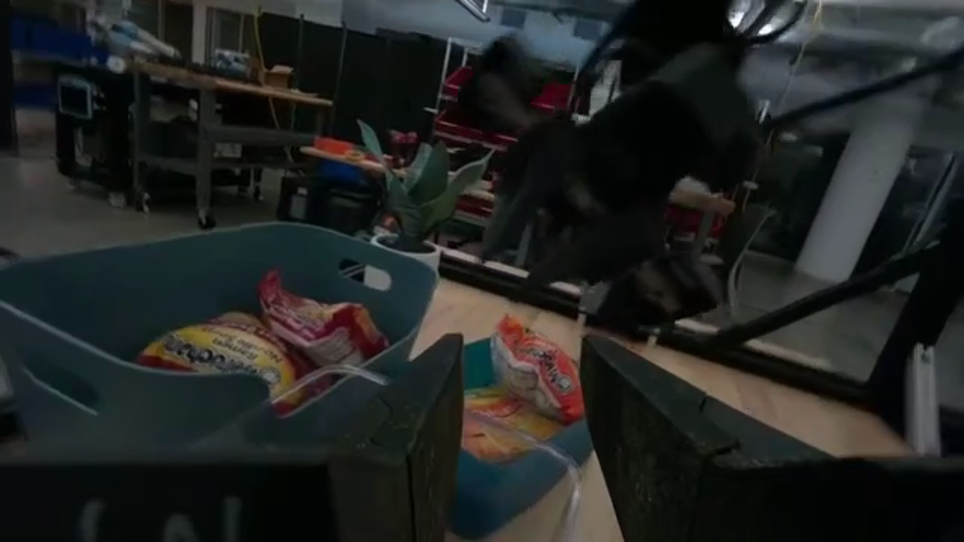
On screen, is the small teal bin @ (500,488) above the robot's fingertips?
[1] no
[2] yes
[1]

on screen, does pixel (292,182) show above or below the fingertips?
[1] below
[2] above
[2]

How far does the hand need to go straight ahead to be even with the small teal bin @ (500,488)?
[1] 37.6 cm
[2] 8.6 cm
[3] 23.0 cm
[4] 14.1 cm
[4]

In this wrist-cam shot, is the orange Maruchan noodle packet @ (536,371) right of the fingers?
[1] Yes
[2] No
[1]

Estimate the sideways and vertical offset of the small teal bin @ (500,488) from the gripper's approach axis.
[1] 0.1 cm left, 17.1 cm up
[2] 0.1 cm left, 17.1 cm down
[2]

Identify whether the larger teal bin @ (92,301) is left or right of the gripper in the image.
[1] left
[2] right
[1]

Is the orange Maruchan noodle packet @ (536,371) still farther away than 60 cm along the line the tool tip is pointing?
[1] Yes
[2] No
[2]

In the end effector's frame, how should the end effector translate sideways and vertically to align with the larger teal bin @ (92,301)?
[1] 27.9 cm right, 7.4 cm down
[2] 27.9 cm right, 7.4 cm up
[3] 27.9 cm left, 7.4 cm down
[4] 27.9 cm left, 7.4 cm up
[3]

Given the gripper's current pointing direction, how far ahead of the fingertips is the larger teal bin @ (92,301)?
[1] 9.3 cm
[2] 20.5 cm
[2]

